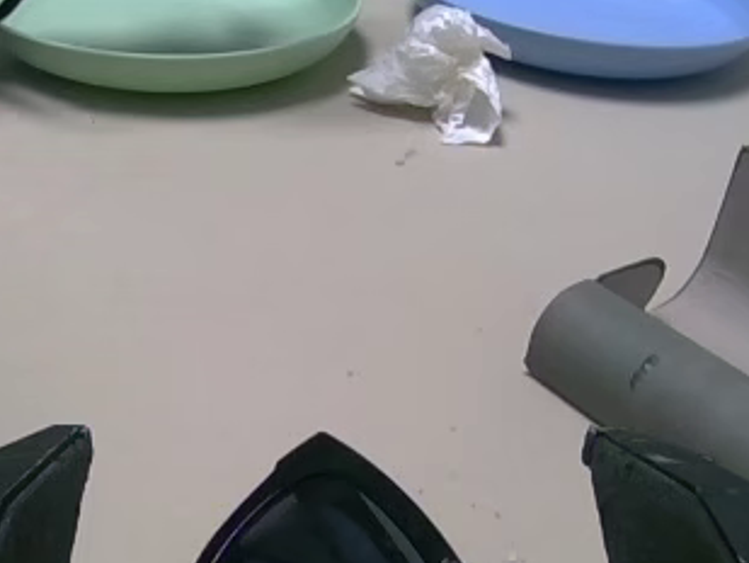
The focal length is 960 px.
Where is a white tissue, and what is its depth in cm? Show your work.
Pixel: (439, 69)
Edges: (422, 105), (468, 15)
Size in pixels = √((468 − 422)² + (105 − 15)²) = 101 px
Real size ≈ 4.0 cm
Distance = focal length × real size / size in pixels = 960 × 4.0 / 101 = 38.0 cm
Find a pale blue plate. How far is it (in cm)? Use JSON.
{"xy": [580, 3], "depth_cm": 53.2}
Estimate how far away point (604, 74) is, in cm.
44.4
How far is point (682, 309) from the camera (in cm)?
30.7
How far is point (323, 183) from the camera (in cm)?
36.3
